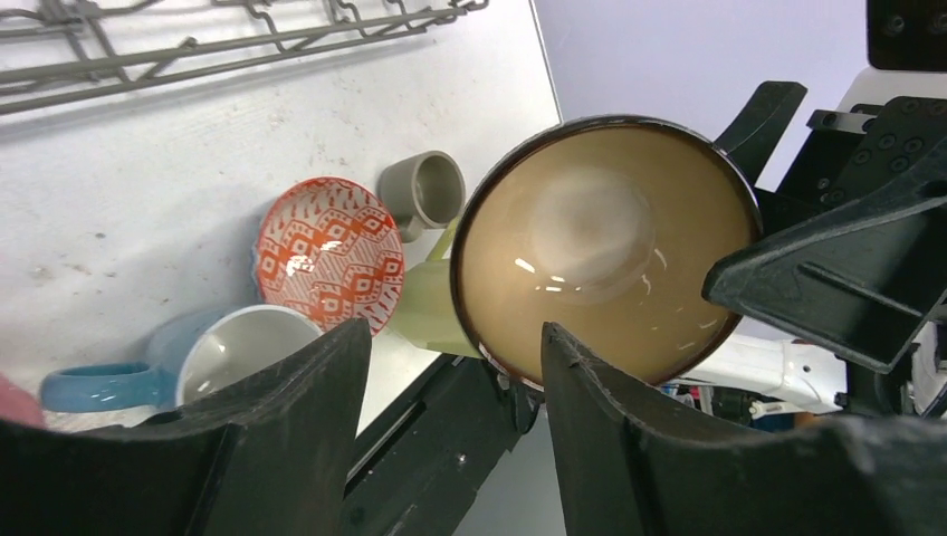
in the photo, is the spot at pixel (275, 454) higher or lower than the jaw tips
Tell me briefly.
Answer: In the photo, the spot at pixel (275, 454) appears lower than the jaw tips.
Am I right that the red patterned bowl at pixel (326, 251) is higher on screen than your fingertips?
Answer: Yes.
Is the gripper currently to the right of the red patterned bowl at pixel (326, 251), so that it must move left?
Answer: yes
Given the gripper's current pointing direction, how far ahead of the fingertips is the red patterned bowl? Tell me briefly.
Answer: Around 0.167 meters forward.
